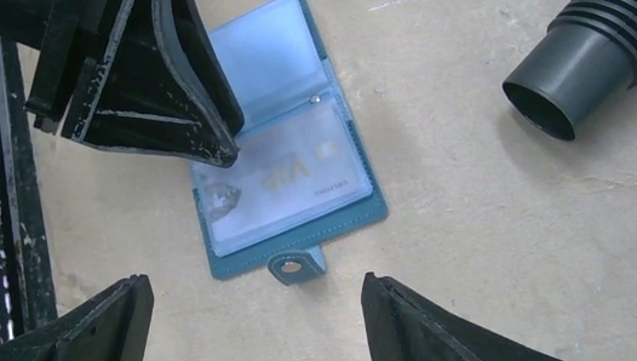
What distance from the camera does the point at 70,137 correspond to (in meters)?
0.226

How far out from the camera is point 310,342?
0.271m

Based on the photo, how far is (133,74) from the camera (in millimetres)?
225

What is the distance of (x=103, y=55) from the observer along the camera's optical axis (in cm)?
20.3

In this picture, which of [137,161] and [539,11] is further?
[137,161]

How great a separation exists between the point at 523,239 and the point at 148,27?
0.194 meters

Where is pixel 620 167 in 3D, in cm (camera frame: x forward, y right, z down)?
(25.4, 13.7, -0.6)

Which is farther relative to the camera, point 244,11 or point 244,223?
point 244,11

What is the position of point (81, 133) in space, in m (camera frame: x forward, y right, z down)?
(0.226, -0.107, -0.021)

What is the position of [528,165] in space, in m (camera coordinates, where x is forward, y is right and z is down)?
(0.266, 0.101, -0.008)

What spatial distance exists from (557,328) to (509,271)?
30 mm

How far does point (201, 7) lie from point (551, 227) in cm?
25.7

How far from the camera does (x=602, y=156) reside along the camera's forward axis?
0.845 ft

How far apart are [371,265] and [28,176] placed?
258 mm

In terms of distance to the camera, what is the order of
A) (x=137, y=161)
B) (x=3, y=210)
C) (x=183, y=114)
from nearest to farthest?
1. (x=183, y=114)
2. (x=137, y=161)
3. (x=3, y=210)

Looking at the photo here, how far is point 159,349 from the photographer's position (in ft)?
0.966

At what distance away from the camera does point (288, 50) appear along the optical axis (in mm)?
325

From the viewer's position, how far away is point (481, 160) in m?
0.273

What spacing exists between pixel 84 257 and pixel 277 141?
0.490ft

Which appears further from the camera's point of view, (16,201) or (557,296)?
(16,201)

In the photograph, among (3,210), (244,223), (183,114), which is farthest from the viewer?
(3,210)

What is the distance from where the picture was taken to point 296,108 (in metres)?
0.309

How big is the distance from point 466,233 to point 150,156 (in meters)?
0.198
